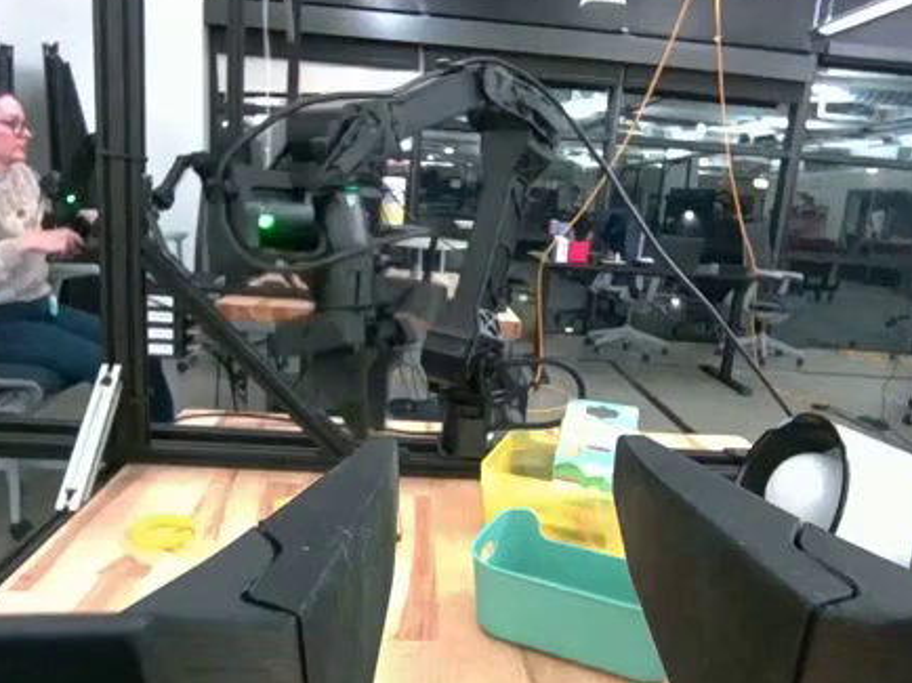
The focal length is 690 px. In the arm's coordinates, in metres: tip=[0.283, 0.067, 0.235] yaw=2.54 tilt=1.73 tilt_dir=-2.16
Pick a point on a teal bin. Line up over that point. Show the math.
Teal bin: pixel (555, 595)
Where the gripper would land: below the image
Error right in the image ≈ 0.060 m
Error up in the image ≈ 0.300 m
Image right, in the arm's axes = (cos(yaw), sin(yaw)) = (cos(2.54), sin(2.54)) = (-0.824, 0.566)
Image up, in the arm's axes = (-sin(yaw), cos(yaw)) = (-0.566, -0.824)
Move = error right × image right + error up × image up = 0.060 × (-0.824, 0.566) + 0.300 × (-0.566, -0.824) = (-0.219, -0.213) m
Goal = tip + move = (0.283, 0.067) + (-0.219, -0.213) = (0.064, -0.146) m
Distance to move = √((-0.219)² + (-0.213)²) = 0.305 m
Lined up before the move (within 0.02 m)? 0.305 ≥ 0.02, so no
